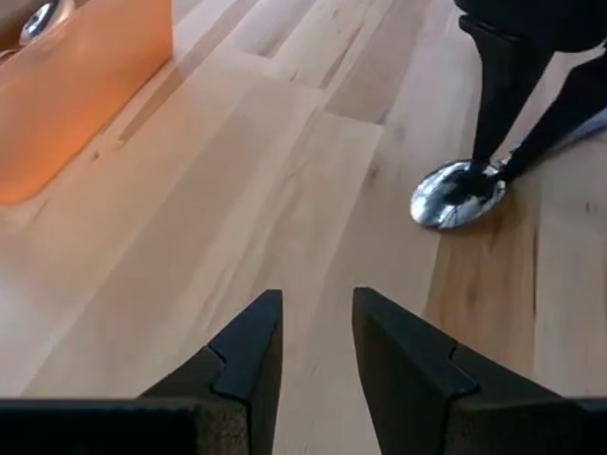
am i right that pixel (412, 380) is further from camera than pixel (56, 95)
Answer yes or no.

No

Tell me the distance from the viewpoint to pixel (598, 87). Give it in centimetres. Reply in plain English.

About 17.9 cm from the camera.

What distance is pixel (261, 266) from the camera at in centimetres? Reply in plain English.

Somewhere near 19.9 cm.

how far away is pixel (515, 313) from the camera in this shot
Give it in centimetres. Reply in plain English.

It's about 18.8 cm away.

Need to know the nearer one: pixel (193, 8) or pixel (49, 125). Reply in plain English.

That's pixel (49, 125).

Taking depth into account, what's the distance between pixel (49, 125) and pixel (261, 266) in centimetres? Reply in plain English.

Around 13.0 cm, point to point.

Q: distance between pixel (193, 8) and pixel (56, 95) in centimetres? Reply in plain English.

Looks like 18.2 cm.

